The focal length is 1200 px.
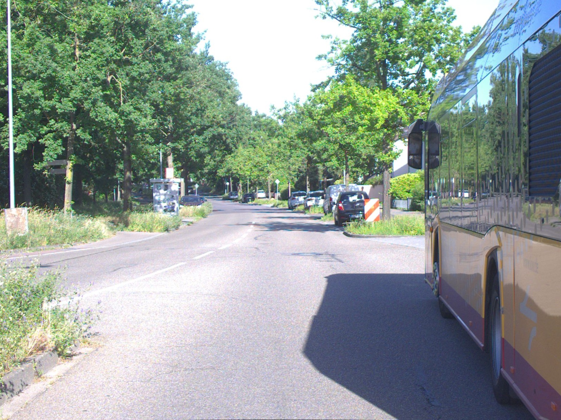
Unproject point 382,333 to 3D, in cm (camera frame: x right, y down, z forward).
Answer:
(112, 134, 1317)

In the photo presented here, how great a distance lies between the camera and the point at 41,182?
73.6m

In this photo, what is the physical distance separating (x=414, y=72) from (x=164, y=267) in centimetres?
1896

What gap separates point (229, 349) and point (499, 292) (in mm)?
3497

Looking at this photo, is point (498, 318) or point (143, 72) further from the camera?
point (143, 72)

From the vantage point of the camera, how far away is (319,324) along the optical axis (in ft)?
46.0

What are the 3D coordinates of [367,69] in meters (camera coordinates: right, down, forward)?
(3.06, -4.88, 41.97)

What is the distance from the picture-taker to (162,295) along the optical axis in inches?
714

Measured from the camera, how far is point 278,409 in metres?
8.59

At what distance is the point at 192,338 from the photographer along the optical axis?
495 inches

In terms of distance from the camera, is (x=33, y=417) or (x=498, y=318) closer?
(x=33, y=417)

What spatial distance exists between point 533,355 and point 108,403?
350 cm

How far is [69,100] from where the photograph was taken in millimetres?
41692

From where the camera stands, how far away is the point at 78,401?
8835 mm

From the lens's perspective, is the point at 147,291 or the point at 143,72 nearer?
the point at 147,291

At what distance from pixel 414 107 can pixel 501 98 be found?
32.3 metres

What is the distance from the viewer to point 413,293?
18.2 m

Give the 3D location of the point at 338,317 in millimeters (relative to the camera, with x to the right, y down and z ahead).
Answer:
(712, 1313, 14790)

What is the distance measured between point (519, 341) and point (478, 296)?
282cm

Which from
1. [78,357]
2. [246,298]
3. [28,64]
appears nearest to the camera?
[78,357]

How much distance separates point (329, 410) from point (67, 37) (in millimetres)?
37236

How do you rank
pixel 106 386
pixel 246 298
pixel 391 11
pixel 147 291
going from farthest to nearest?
pixel 391 11 → pixel 147 291 → pixel 246 298 → pixel 106 386

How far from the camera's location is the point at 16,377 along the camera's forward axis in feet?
29.0
